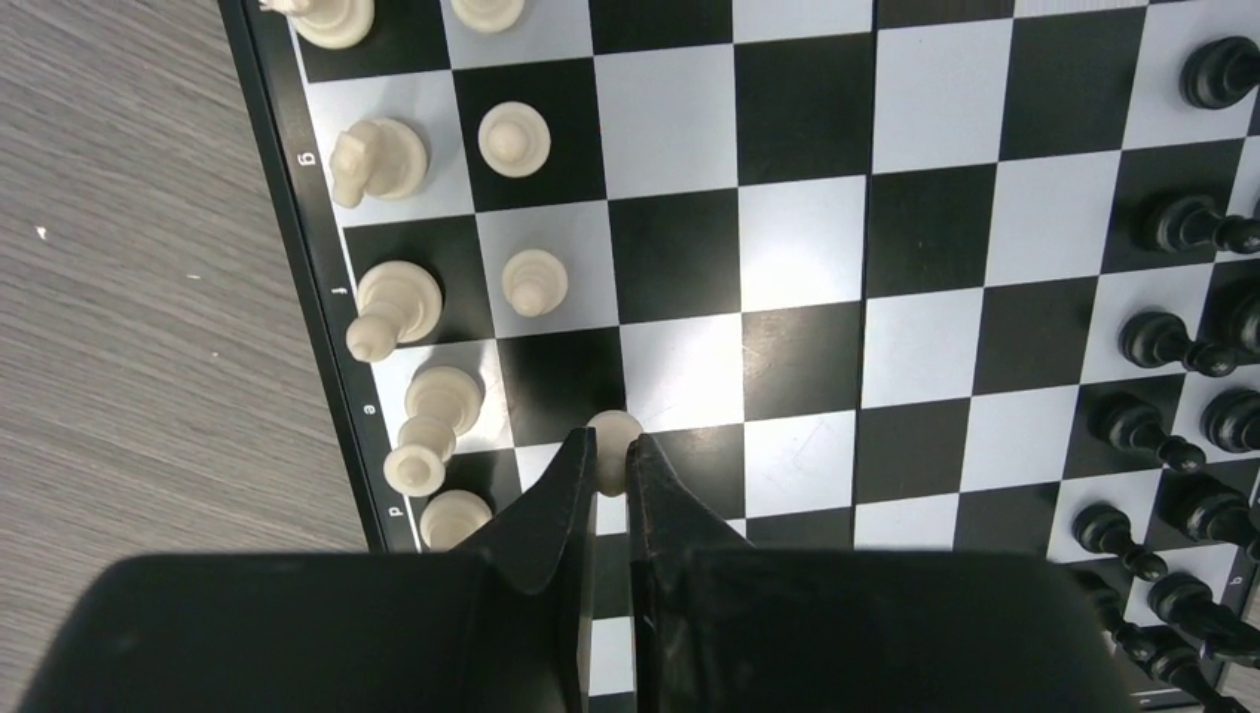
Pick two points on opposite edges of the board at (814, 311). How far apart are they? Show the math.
Actual size ≈ 24.2 cm
Edges: (303, 311), (1213, 311)
Apparent size = 1213 - 303 = 910 px
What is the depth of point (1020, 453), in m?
0.19
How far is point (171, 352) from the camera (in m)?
0.18
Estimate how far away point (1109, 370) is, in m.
0.18
